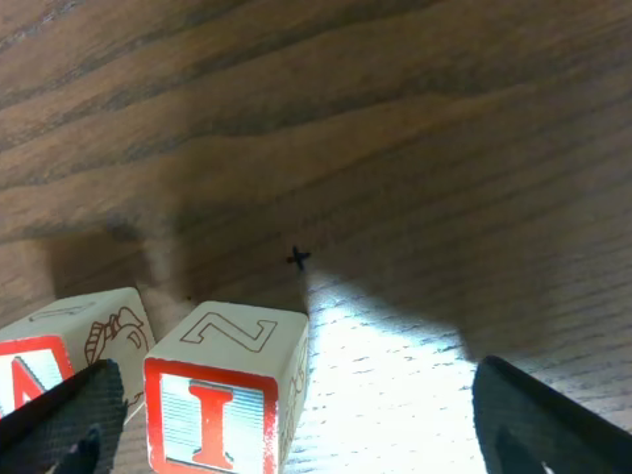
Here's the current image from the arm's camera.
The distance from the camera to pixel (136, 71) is 4.1in.
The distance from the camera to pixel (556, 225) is 3.8in.
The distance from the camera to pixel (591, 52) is 3.4in.
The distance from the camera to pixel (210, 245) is 4.4in.
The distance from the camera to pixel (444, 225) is 3.9in.
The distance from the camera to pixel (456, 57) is 3.6in.
